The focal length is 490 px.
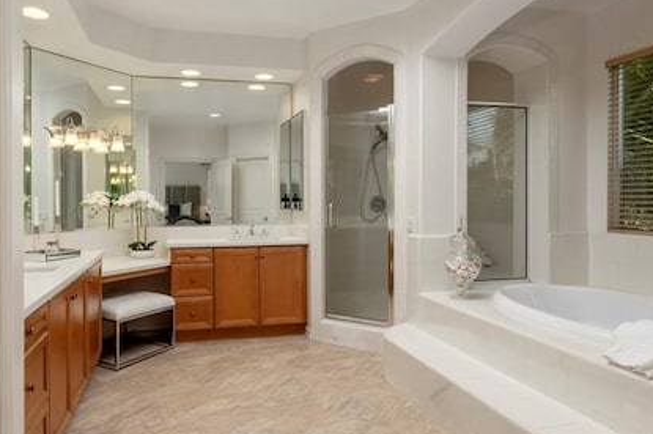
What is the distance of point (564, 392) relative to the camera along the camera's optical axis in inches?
86.1

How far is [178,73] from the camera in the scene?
4.53 metres

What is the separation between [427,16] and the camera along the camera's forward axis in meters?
3.55

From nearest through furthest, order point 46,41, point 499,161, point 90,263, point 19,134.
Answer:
point 19,134 < point 90,263 < point 46,41 < point 499,161

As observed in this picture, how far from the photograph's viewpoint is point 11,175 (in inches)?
52.1

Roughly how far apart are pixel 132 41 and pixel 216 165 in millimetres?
1300

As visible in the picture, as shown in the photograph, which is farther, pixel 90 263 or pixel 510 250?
pixel 510 250

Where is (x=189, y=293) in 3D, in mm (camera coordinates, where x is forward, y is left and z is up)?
(4176, 1192, -662)

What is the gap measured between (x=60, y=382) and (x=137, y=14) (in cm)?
286

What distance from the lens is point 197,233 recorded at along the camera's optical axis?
470cm

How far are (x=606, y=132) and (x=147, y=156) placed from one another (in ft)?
12.5

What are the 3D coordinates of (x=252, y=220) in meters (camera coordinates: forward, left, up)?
(4.82, 0.74, -0.04)

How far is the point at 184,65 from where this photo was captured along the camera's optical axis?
4.30m

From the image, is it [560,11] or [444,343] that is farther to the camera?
[560,11]

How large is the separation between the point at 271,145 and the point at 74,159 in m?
1.78

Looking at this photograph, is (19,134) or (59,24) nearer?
(19,134)

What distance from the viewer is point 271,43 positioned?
4.45 metres

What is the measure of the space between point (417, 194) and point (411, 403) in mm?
1499

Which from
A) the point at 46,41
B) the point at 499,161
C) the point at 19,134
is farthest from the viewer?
the point at 499,161

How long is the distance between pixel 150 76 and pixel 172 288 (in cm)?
199

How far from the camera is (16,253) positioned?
54.0 inches

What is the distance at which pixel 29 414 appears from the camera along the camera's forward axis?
1.73 meters

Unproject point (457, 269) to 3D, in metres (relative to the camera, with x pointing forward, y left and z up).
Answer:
(3.42, -0.89, -0.37)
